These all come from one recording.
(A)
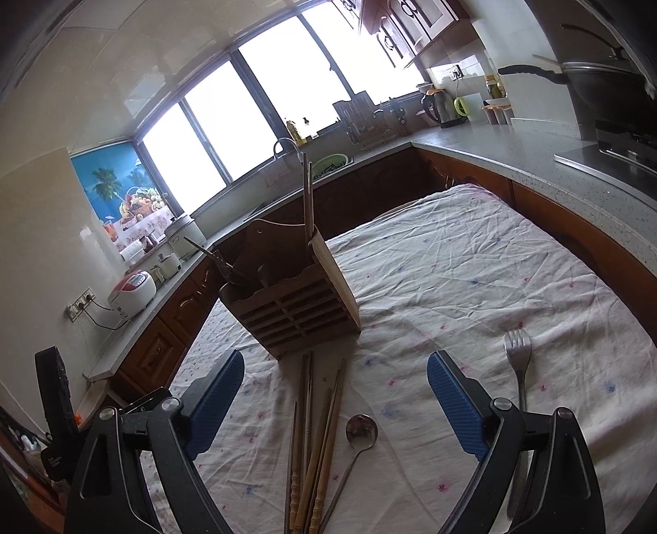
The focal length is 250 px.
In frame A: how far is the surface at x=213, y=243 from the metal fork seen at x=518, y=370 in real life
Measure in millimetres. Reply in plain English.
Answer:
It's about 1731mm.
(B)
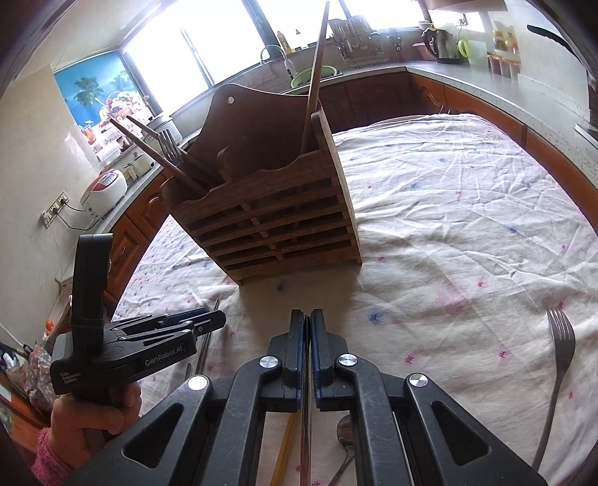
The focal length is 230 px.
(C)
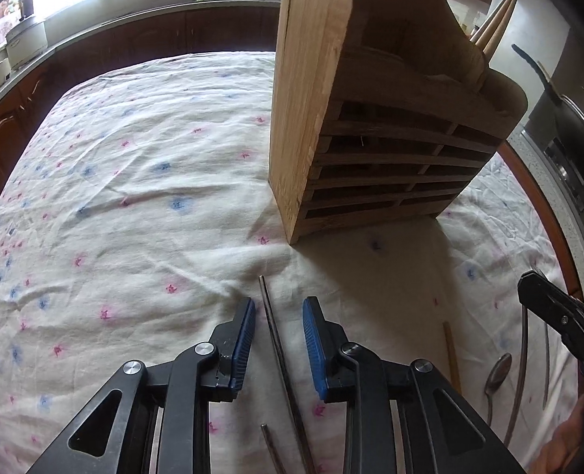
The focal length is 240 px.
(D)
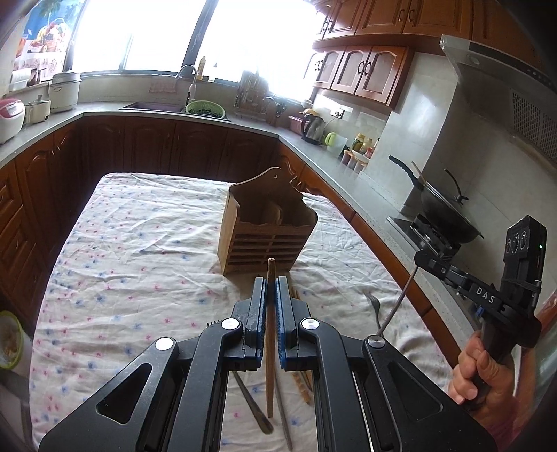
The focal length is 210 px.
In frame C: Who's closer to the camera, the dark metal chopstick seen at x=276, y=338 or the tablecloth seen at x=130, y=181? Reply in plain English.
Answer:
The dark metal chopstick sits closer.
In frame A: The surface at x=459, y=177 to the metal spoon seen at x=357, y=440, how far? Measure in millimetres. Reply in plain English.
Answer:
About 857mm apart.
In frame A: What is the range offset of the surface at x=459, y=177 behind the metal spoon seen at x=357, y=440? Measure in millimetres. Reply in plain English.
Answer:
551mm farther.
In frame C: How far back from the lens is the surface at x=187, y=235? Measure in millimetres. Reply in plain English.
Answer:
Around 135mm.
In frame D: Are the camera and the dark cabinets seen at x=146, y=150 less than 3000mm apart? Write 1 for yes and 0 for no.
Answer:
1
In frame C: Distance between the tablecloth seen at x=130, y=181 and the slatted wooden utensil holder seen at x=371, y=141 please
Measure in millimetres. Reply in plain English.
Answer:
That's roughly 162mm.
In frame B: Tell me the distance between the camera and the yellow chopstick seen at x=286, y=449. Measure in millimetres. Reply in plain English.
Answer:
Around 122mm.
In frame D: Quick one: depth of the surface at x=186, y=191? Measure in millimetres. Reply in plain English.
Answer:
531mm, roughly.
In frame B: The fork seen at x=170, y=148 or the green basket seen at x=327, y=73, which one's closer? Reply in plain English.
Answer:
Closer: the fork
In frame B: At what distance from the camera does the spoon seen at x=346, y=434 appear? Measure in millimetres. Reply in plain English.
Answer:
109mm or so.
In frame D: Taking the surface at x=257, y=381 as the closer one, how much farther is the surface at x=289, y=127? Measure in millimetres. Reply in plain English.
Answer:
My estimate is 1563mm.
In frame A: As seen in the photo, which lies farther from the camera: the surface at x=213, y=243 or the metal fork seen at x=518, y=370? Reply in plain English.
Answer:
The surface at x=213, y=243 is the more distant one.
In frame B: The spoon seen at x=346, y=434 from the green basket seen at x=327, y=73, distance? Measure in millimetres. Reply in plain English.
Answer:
About 1573mm, straight-line.
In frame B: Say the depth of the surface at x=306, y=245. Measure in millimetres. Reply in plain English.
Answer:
Maybe 194mm.
